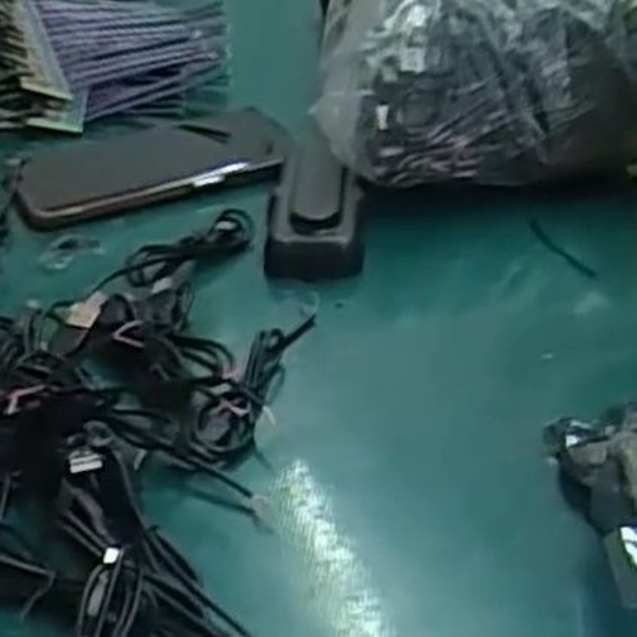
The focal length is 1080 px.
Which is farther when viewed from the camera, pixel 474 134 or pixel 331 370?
pixel 474 134

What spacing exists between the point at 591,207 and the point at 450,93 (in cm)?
10.4

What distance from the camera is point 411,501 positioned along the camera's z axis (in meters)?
0.421

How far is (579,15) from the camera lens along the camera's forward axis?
0.569 metres

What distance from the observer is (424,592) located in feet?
1.251

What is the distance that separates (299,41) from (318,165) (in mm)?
640

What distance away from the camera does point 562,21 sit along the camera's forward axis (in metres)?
0.569

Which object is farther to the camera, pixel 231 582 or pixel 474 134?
pixel 474 134

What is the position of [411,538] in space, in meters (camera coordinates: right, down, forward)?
(0.035, 0.083, 0.405)

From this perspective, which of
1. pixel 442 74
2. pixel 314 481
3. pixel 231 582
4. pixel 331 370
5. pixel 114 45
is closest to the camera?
pixel 231 582

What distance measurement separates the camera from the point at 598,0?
1.884 feet

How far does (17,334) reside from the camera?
483 millimetres

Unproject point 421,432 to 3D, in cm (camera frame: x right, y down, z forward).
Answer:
(4.4, 4.8, 45.9)

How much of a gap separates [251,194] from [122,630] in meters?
0.327

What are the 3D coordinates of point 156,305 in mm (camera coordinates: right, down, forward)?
(-76, -6, 507)

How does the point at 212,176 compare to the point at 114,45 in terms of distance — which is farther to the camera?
the point at 114,45

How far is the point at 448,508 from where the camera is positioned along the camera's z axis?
0.416 m

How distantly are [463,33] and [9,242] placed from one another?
25.8 cm

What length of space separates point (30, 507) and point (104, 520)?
0.125 feet

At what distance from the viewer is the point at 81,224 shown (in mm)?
586

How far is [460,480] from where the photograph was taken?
432 millimetres

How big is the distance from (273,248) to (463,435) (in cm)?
14.5

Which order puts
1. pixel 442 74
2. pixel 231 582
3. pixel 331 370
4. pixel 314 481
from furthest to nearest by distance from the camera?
pixel 442 74 → pixel 331 370 → pixel 314 481 → pixel 231 582
